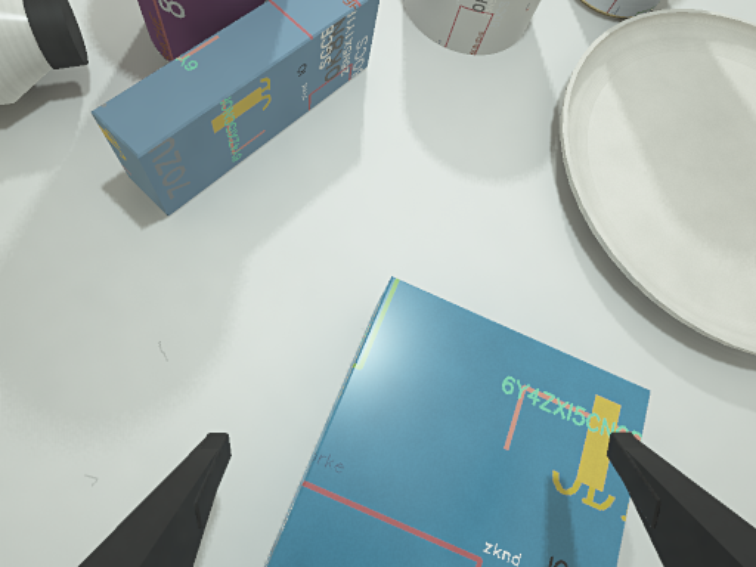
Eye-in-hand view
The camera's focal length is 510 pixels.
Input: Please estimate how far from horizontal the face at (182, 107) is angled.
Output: roughly 0 deg
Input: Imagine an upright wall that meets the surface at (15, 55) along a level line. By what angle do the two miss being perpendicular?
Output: roughly 73 deg
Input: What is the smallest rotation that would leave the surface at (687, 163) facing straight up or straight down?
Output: roughly 0 deg
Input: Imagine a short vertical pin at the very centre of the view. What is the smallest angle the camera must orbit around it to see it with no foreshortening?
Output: roughly 69 deg
